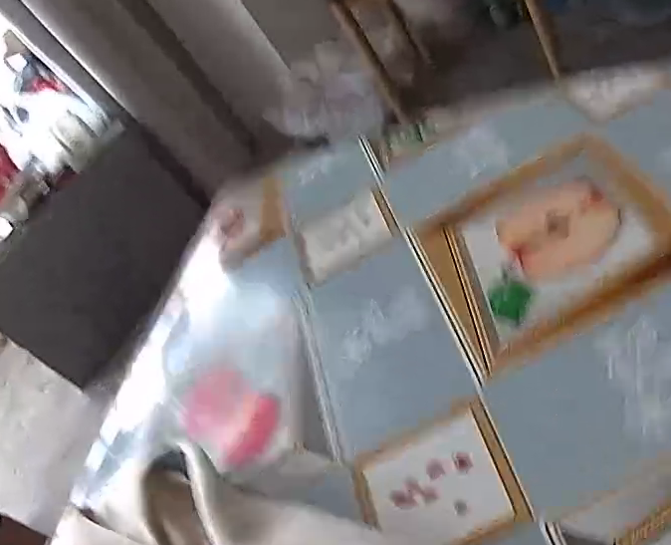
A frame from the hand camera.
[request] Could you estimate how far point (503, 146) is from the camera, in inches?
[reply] 15.4in
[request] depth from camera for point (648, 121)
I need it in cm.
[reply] 33.9cm
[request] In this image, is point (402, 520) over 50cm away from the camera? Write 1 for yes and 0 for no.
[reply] 0
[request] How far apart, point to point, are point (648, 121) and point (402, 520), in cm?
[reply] 27.9cm
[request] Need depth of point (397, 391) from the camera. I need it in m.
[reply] 0.294m
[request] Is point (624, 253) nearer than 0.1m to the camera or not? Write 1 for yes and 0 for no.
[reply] 0
